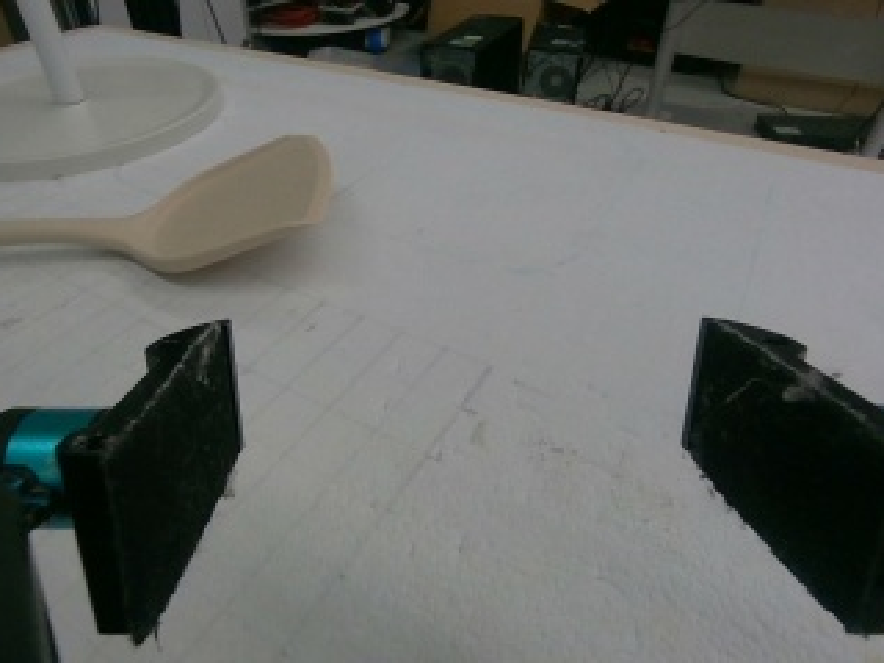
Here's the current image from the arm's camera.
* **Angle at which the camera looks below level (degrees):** 40
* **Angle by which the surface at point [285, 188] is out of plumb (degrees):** 70
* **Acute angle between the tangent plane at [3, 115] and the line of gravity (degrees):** 90
